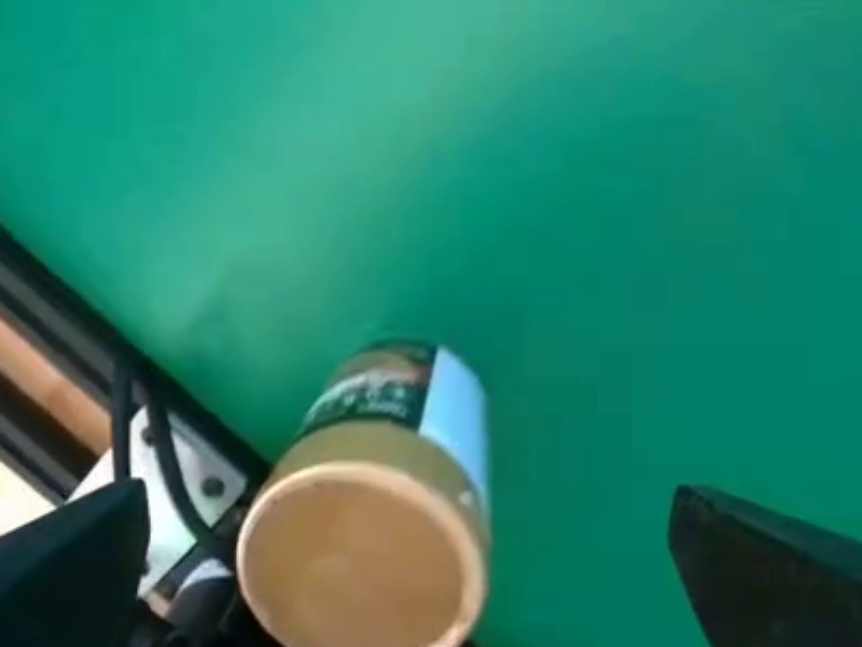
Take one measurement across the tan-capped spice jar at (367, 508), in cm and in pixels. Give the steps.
Physical size ≈ 5.4 cm
Endpoints: (252, 508), (489, 508)
Size in pixels = 489 - 252 = 237 px
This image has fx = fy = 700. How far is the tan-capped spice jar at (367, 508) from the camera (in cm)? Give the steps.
Depth = focal length × physical size / size in pixels = 700 × 5.4 / 237 = 15.9 cm
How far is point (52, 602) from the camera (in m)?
0.078
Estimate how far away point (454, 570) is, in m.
0.153
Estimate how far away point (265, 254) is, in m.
0.251
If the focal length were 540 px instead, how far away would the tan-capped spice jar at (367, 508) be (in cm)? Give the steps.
Depth = focal length × physical size / size in pixels = 540 × 5.4 / 237 = 12.3 cm
